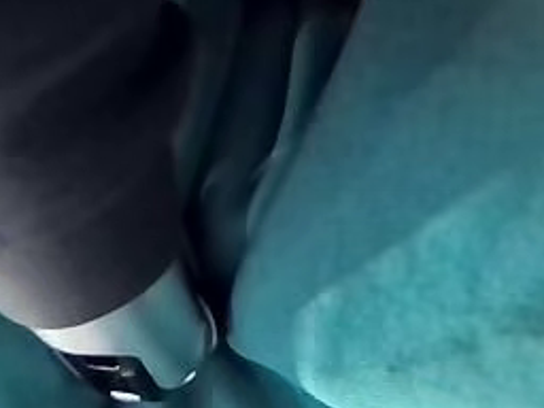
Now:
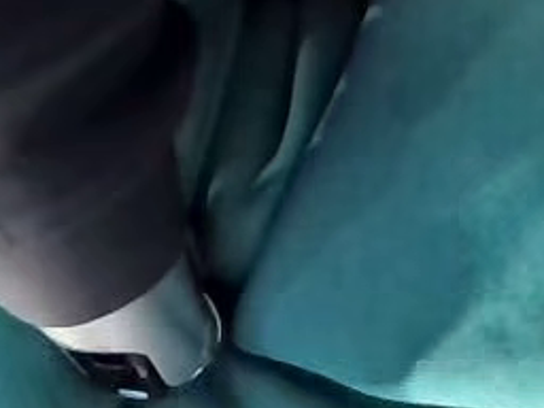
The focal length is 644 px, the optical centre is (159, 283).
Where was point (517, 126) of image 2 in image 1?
moved
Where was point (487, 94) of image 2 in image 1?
moved
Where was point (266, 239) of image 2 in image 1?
moved
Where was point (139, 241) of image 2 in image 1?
on the gripper
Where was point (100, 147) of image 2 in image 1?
on the gripper
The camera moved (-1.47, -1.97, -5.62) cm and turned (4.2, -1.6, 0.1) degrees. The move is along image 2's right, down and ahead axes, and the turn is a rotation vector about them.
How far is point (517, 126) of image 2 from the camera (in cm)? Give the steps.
Same point in image 1: it moved, so can't triangulate
Depth ≈ 7.5 cm
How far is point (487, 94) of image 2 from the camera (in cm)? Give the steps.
Same point in image 1: it moved, so can't triangulate
Depth ≈ 7.5 cm
